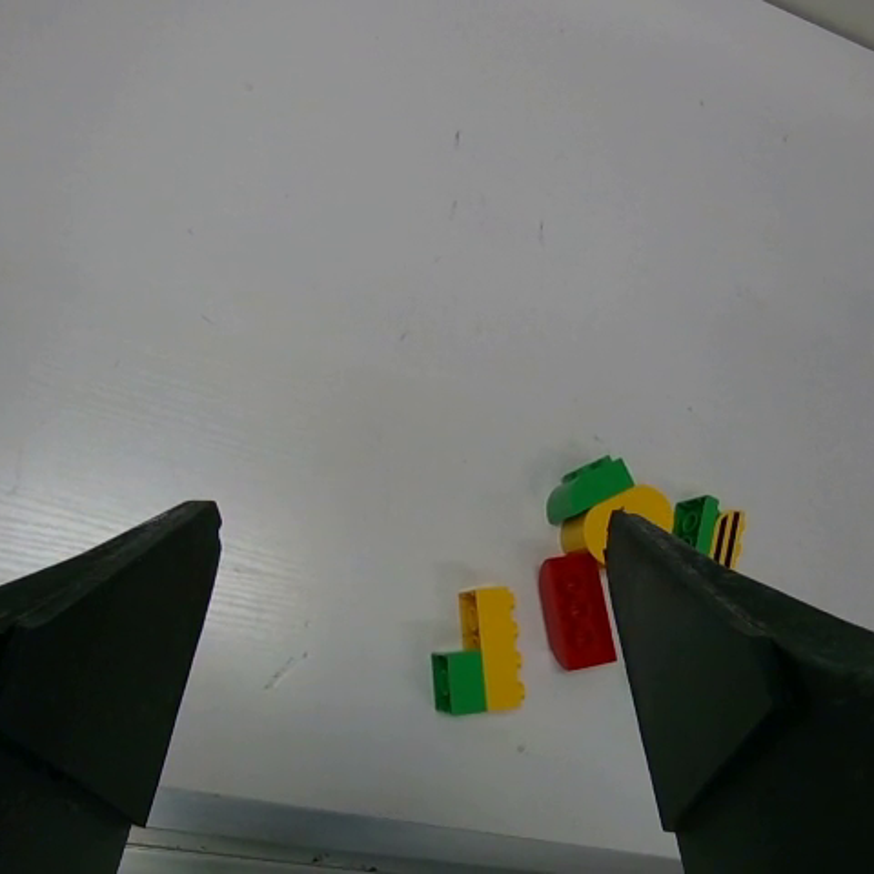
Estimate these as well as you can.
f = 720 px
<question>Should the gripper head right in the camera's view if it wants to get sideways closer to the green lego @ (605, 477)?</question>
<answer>yes</answer>
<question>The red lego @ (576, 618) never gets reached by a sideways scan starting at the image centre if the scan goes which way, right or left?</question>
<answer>left</answer>
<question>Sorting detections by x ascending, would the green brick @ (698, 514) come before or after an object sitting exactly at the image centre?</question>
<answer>after</answer>
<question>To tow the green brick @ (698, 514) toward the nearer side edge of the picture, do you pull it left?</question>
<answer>no</answer>
